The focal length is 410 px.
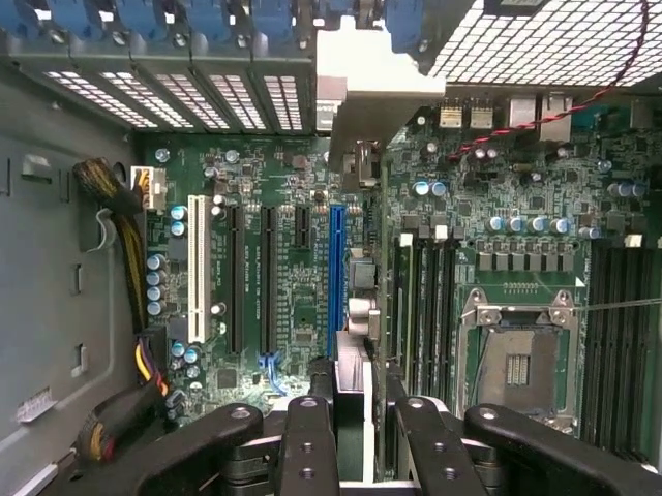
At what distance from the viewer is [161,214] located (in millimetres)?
243

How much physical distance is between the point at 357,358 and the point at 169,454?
0.067m

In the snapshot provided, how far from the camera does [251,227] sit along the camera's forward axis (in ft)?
0.808

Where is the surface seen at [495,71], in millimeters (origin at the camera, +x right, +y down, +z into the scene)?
(80, -88, 196)

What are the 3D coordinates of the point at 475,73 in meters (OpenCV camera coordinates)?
(0.071, -0.088, 0.198)

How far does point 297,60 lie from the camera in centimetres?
13.9

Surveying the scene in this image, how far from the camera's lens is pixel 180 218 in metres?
0.239

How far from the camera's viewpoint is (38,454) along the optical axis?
6.42 inches

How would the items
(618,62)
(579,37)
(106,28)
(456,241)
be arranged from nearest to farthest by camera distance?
(106,28) → (579,37) → (618,62) → (456,241)

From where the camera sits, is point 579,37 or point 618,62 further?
point 618,62

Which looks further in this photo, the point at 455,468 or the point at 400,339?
the point at 400,339

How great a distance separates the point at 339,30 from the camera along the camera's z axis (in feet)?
0.447

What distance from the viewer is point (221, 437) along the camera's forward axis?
9.2 cm

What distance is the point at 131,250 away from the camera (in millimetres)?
228

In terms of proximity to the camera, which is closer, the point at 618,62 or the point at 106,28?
the point at 106,28

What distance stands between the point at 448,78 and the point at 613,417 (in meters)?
0.235

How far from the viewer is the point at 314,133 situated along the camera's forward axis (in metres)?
0.241

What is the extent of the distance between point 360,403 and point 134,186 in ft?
0.527

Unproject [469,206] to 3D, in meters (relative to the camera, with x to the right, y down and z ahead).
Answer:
(0.085, -0.029, 0.249)

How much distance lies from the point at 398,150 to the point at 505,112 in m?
0.062

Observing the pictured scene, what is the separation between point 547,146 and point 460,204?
6.0cm

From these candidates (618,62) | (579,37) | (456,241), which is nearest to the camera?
(579,37)

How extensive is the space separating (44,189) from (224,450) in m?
0.138
